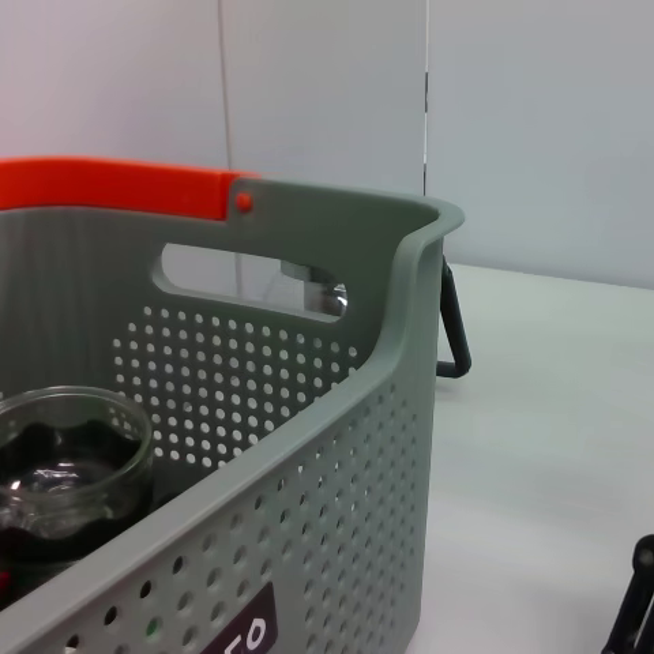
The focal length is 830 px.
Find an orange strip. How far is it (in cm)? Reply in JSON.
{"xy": [52, 180], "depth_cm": 41.7}
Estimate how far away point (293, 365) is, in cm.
40.6
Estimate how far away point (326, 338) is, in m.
0.393
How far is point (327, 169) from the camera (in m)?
0.736
